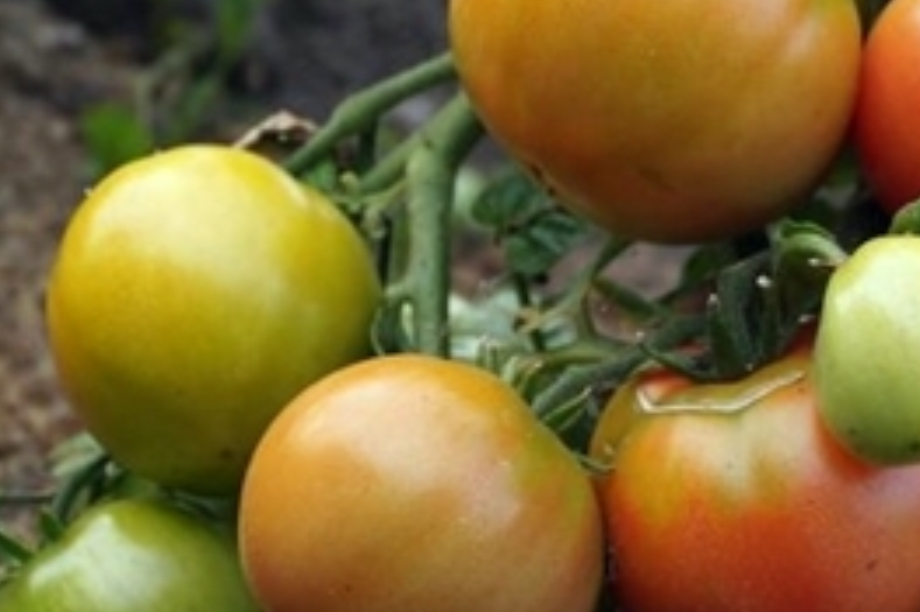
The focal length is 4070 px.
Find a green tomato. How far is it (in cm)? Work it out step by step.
Location: (204, 309)
Endpoints: (106, 449), (292, 180)
Size in pixels = sqrt((292 - 106)**2 + (449 - 180)**2) = 327 px
Real size ~ 6.1 cm
Depth = focal length * real size / size in pixels = 4070 * 6.1 / 327 = 75.9 cm
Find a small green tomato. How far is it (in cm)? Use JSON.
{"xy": [914, 347], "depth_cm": 67.8}
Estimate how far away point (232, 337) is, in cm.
75.3
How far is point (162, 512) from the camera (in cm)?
78.3
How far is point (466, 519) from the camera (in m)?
0.709
